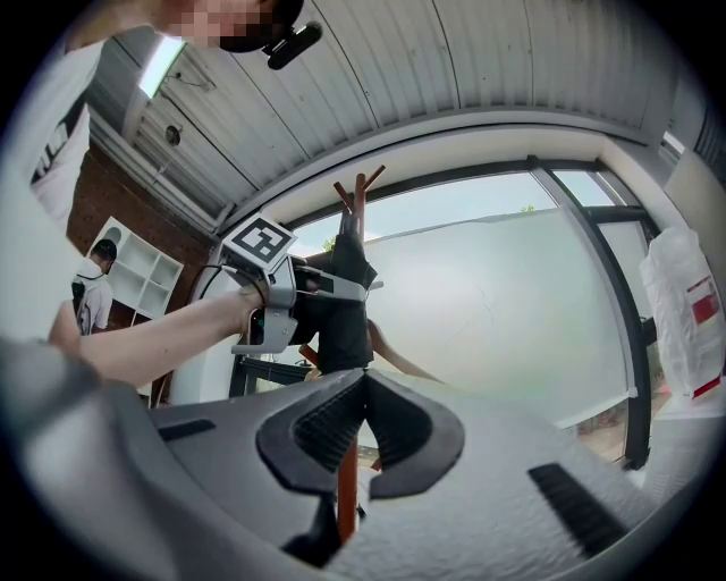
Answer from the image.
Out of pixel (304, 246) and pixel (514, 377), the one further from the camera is pixel (304, 246).
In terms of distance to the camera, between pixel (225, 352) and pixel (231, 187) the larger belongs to pixel (231, 187).
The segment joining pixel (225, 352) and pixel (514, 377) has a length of 185.6 cm.
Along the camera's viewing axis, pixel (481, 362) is 65.8 cm out.
